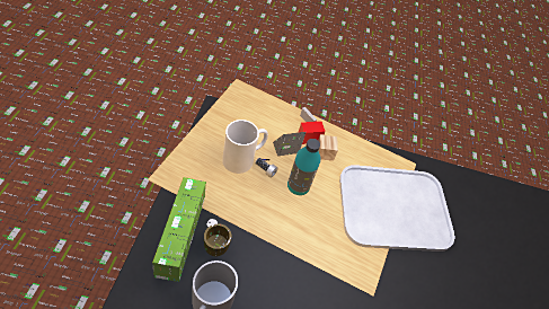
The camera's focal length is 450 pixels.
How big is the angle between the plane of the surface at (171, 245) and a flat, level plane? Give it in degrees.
approximately 0°
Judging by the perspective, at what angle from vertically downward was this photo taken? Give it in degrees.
approximately 37°
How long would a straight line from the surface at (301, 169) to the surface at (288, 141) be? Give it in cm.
approximately 12 cm
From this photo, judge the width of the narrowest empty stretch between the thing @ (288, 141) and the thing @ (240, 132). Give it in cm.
approximately 3 cm
